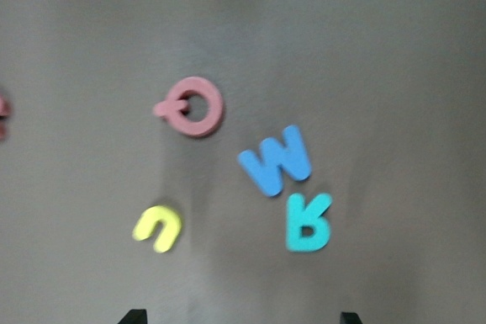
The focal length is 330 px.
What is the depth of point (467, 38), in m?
0.187
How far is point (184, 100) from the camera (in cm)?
18.5
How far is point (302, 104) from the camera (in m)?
0.191
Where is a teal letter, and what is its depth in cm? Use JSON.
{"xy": [302, 216], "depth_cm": 19.3}
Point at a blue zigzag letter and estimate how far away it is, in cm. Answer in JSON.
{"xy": [291, 157], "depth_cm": 18.9}
